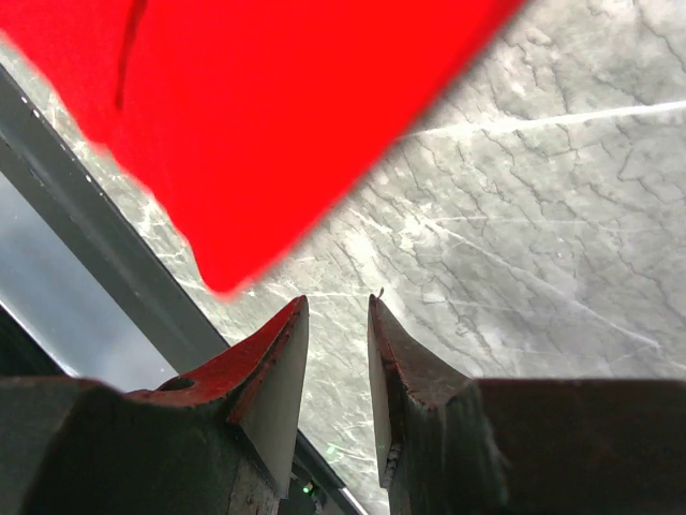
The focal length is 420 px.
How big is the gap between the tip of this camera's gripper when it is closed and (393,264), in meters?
0.051

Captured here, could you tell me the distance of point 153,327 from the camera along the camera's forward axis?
37.7 centimetres

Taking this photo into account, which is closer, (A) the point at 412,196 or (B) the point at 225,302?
(A) the point at 412,196

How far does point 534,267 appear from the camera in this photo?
0.511 ft

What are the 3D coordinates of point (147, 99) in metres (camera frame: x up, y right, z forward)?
(0.079, -0.103, 0.211)

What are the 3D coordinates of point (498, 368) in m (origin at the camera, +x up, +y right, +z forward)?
(-0.052, 0.068, 0.192)

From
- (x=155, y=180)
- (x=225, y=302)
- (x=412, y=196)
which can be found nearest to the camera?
(x=412, y=196)

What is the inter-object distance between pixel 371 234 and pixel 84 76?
7.28 inches

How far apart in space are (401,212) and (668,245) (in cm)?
9.0

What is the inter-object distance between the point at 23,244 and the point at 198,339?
0.868 feet

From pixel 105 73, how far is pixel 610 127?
0.234 metres

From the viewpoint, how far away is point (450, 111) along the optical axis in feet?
0.462

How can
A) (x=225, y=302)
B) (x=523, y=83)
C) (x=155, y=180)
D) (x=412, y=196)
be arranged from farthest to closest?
(x=225, y=302) → (x=155, y=180) → (x=412, y=196) → (x=523, y=83)

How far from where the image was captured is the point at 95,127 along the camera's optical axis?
253 millimetres

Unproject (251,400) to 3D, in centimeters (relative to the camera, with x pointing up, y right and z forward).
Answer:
(-2.4, -1.7, 7.1)

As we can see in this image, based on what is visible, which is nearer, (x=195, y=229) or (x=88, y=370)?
(x=195, y=229)

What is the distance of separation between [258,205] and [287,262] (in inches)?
1.50

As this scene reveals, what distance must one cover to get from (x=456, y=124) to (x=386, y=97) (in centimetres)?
2.6

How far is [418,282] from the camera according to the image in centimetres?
19.0

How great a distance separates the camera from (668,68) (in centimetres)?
10.6

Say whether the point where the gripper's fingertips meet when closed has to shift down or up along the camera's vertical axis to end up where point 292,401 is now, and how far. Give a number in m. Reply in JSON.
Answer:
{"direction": "down", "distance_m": 0.021}

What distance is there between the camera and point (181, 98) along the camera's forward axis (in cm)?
19.6

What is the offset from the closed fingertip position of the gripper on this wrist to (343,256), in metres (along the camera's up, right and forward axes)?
(0.018, 0.002, 0.057)

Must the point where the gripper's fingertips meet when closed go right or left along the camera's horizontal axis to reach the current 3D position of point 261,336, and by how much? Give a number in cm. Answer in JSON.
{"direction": "left", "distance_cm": 1.8}

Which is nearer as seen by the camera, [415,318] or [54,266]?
[415,318]

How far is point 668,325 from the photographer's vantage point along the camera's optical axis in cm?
14.1

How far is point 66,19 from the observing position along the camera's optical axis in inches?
8.35
